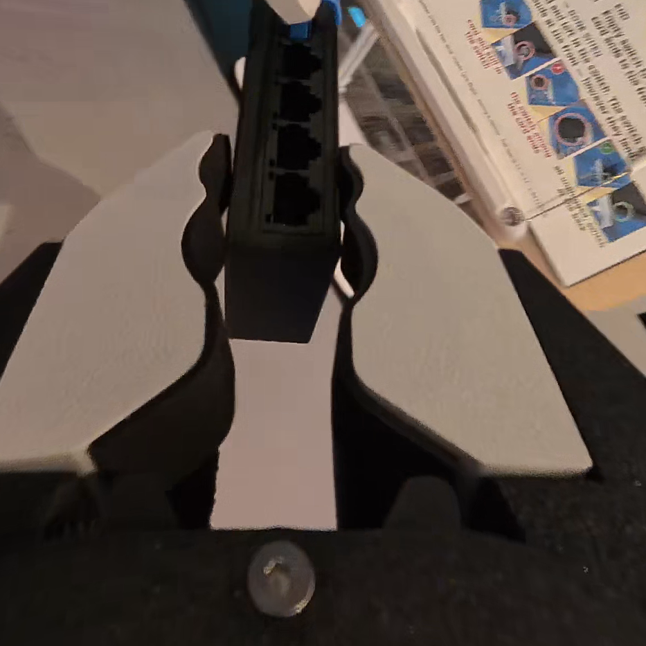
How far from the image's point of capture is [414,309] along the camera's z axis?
8.4cm

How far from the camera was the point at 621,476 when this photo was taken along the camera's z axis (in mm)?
69

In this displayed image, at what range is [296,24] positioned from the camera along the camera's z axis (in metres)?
0.126

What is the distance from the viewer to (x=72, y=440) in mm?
66

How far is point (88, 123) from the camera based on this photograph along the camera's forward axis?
28.3cm

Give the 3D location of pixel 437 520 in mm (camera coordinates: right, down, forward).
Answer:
(11, 18, 63)

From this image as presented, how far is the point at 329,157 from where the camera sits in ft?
0.393

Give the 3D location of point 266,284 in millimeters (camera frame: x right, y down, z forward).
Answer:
(-13, -10, 123)

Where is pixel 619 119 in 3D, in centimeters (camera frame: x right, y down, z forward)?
(17.8, -12.5, 33.0)

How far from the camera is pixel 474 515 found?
0.072 metres

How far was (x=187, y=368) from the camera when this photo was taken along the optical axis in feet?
0.241

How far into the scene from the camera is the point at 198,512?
26.9cm
